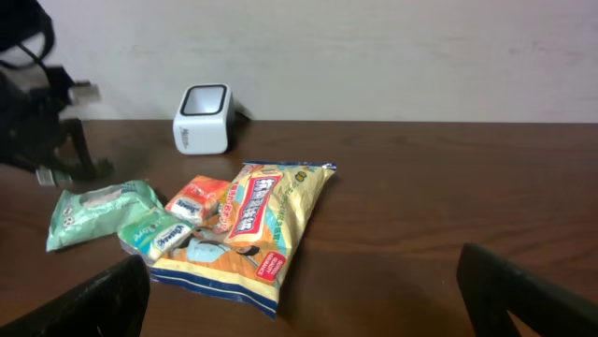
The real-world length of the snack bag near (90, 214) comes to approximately 11.9 centimeters.
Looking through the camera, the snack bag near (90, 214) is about 33.5 centimeters away.
